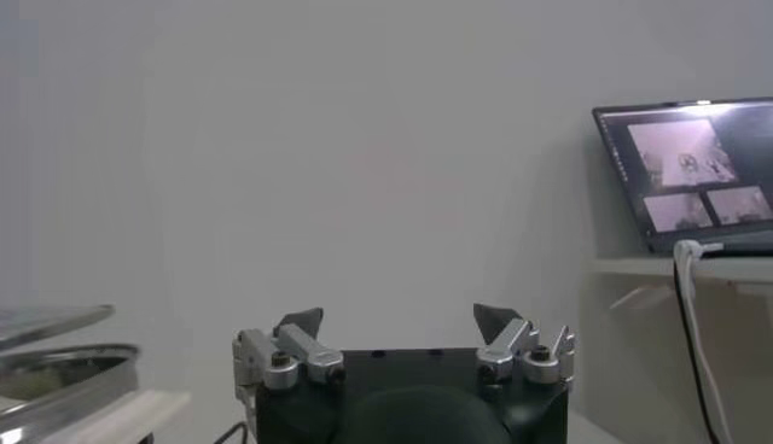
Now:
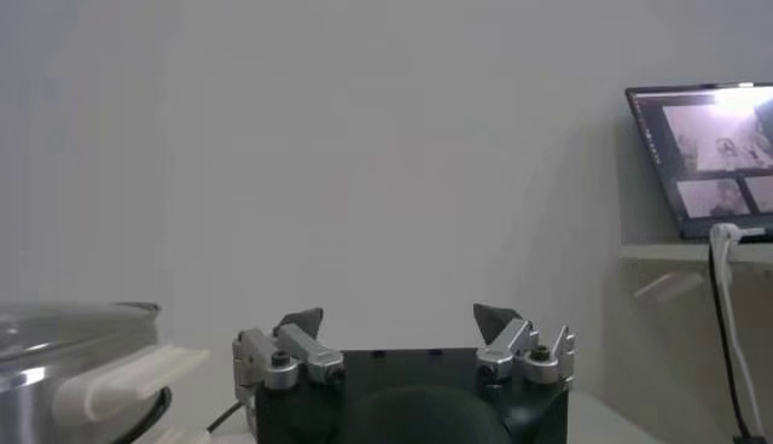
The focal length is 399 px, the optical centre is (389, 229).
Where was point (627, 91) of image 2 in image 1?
[594, 111]
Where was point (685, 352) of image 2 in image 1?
[661, 361]
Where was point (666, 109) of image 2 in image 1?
[631, 127]
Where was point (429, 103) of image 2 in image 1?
[404, 128]
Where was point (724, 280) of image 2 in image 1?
[688, 294]
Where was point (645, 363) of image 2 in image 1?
[623, 373]
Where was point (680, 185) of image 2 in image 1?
[647, 200]
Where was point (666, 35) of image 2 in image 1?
[627, 57]
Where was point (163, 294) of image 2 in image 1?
[144, 328]
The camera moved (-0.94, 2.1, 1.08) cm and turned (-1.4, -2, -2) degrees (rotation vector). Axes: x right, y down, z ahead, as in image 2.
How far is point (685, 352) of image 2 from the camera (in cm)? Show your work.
Same point in image 1: (661, 361)
Lens distortion: small
Without the rotation = (661, 361) rotated by (1.4, 2, 2) degrees = (675, 363)
Disparity in y = 363 - 352 = 11 px
Pixels from centre = 363 - 229 = 134 px
Depth = (focal length * move down - pixels from centre * move ahead) / disparity = (399 * 2.1 - 134 * 1.08) / 11 = (837.9 - 144.72) / 11 = 693.18 / 11 = 63.0 cm
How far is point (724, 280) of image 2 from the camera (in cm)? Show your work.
Same point in image 1: (688, 294)
Lens distortion: small
Without the rotation = (688, 294) rotated by (1.4, 2, 2) degrees = (707, 297)
Disparity in x = 707 - 724 = -17 px
Pixels from centre = 707 - 389 = 318 px
Depth = (focal length * move right - pixels from centre * move ahead) / disparity = (399 * (-0.94) - 318 * 1.08) / (-17) = (-375.06 - 343.44) / (-17) = -718.5 / (-17) = 42.3 cm
